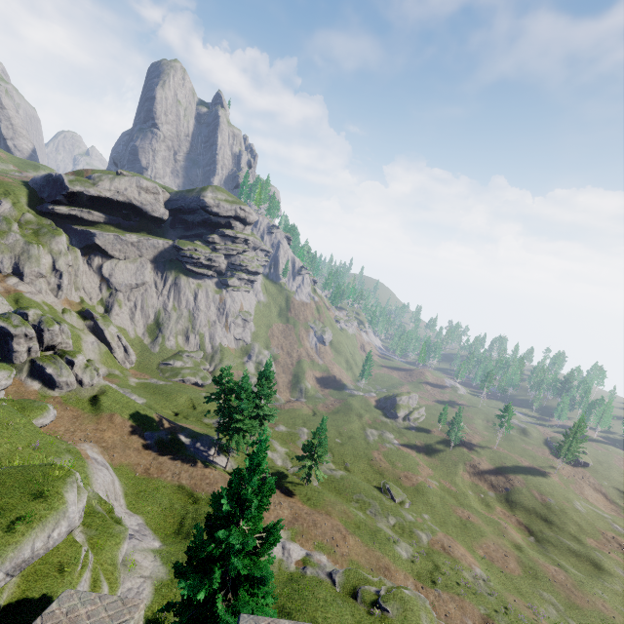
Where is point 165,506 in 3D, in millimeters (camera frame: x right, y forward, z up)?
(-14440, 30703, -19141)

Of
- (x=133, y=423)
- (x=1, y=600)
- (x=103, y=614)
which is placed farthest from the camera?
(x=133, y=423)

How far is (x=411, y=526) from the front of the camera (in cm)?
4297

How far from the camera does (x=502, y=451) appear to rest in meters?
76.3

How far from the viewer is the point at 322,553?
32.2 meters

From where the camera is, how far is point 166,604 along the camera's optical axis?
42.5 ft

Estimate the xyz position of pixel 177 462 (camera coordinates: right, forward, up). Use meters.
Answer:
(-15.71, 36.56, -17.65)

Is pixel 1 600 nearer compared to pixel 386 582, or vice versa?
pixel 1 600

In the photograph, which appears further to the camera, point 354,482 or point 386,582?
point 354,482

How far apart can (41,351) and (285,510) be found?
35277 millimetres

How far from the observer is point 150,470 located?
113ft

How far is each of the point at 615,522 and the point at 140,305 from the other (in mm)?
107691

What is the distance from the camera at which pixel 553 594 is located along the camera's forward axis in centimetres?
4031

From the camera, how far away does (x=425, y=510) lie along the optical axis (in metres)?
49.7

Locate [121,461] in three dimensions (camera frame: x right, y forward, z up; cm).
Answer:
(-2052, 3359, -1611)

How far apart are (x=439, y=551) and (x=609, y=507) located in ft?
188

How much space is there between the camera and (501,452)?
75688 mm

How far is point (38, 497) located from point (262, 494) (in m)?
11.6

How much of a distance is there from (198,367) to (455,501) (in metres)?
58.4

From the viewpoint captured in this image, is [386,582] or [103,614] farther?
[386,582]

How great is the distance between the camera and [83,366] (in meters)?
39.5

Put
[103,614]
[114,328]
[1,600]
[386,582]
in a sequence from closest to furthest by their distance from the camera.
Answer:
[103,614]
[1,600]
[386,582]
[114,328]

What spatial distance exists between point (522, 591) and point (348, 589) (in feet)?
97.0
